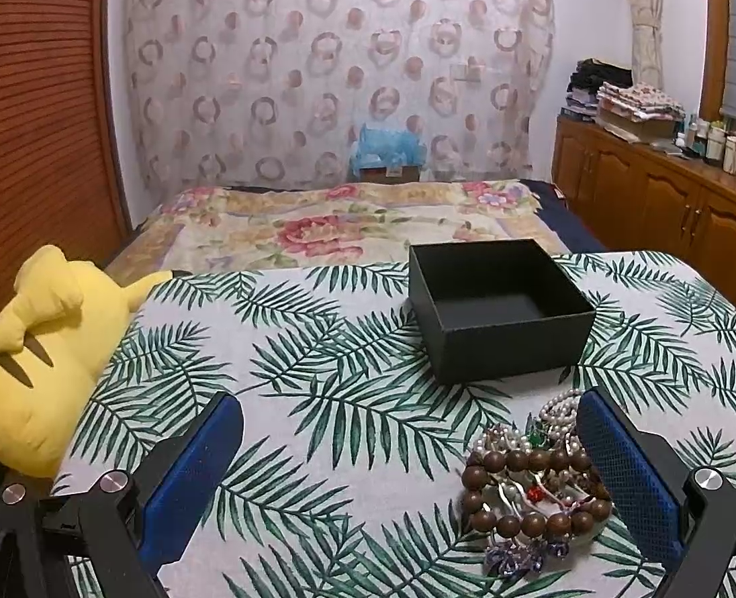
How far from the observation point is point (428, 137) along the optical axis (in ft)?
6.838

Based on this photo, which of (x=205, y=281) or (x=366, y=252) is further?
(x=366, y=252)

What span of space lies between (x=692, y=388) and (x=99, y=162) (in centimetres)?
145.7

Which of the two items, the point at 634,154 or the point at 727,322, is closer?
the point at 727,322

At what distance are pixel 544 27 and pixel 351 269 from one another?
2140 mm

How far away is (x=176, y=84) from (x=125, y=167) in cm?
57.4

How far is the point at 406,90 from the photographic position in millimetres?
1961

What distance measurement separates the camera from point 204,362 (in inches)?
13.36

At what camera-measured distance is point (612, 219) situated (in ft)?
5.525

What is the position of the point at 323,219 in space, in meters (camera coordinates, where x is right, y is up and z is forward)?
(-0.146, 0.253, 1.312)

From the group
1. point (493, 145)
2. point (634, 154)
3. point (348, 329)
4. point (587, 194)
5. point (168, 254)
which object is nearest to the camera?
point (348, 329)

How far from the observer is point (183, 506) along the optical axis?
2.98 inches

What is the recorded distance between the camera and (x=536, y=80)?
190.4 cm

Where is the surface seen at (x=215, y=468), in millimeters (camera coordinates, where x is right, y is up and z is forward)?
(-39, -43, 94)

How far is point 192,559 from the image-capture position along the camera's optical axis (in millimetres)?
194

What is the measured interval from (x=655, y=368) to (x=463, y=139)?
202.1 centimetres

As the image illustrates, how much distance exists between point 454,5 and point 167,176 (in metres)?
1.808

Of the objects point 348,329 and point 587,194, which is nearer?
point 348,329

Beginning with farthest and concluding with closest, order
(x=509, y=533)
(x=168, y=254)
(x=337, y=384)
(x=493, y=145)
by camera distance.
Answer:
(x=493, y=145), (x=168, y=254), (x=337, y=384), (x=509, y=533)

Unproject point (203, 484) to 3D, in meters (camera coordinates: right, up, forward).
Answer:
(-0.040, -0.044, 0.087)

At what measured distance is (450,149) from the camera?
2.109m

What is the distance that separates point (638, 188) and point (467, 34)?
1.170 meters

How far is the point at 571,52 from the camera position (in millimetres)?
1817
